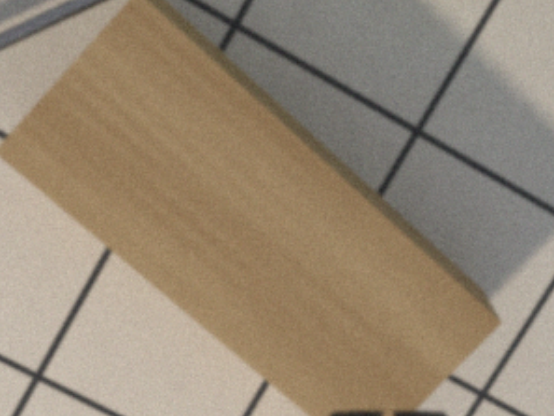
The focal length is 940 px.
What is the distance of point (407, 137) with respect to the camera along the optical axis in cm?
20.1

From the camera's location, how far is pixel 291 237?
18.5 centimetres

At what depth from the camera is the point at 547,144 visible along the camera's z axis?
20.0cm

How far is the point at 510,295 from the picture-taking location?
208mm

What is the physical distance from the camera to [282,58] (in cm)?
19.8

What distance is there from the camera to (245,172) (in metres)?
0.182

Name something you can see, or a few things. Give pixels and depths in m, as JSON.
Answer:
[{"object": "block", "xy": [247, 219], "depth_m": 0.184}]
